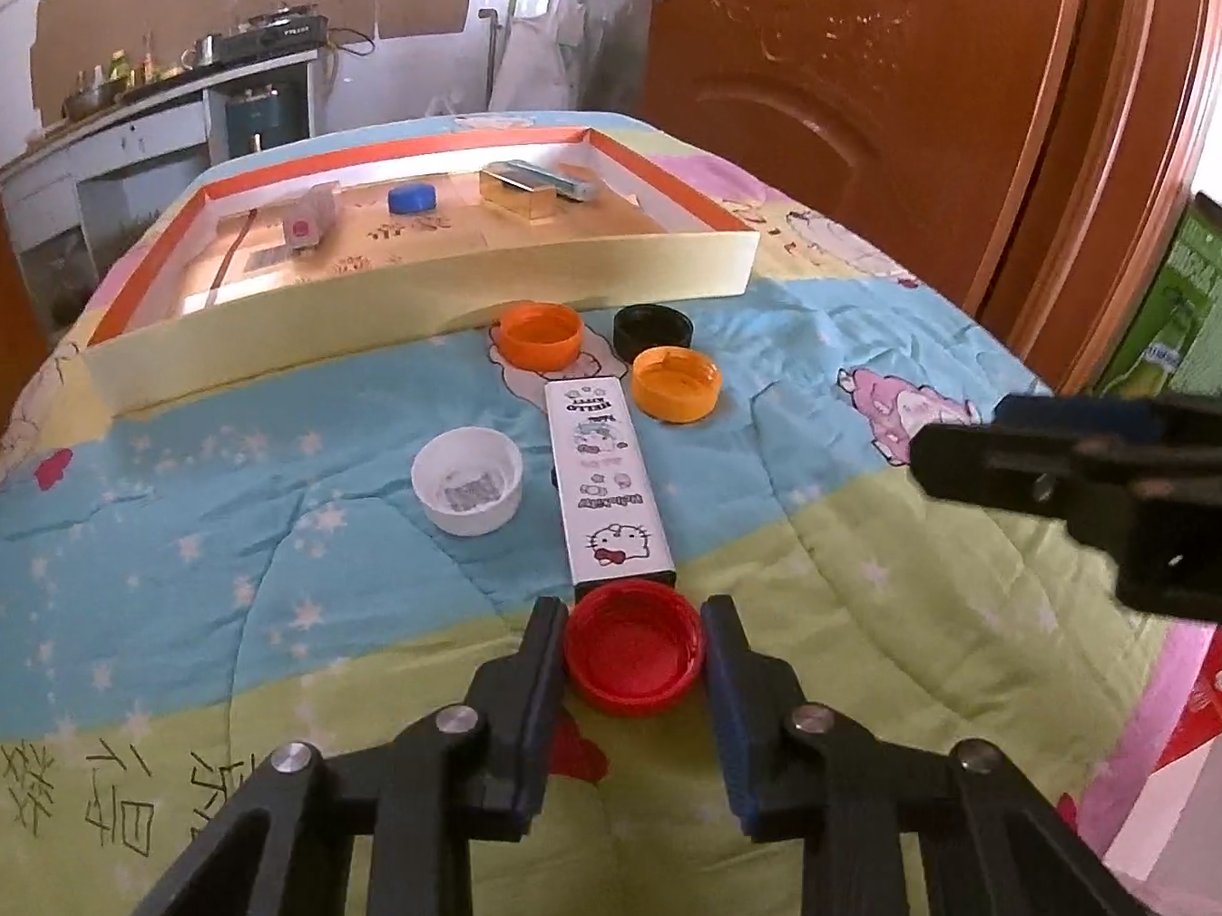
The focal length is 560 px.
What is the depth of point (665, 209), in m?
0.30
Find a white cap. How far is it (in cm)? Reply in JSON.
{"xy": [468, 480], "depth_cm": 15.0}
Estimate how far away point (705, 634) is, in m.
0.11
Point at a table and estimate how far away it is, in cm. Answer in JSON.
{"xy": [825, 489], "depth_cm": 17.2}
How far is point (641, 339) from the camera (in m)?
0.20
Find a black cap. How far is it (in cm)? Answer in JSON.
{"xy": [654, 330], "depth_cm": 20.7}
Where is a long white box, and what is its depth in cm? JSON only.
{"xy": [609, 482], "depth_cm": 14.9}
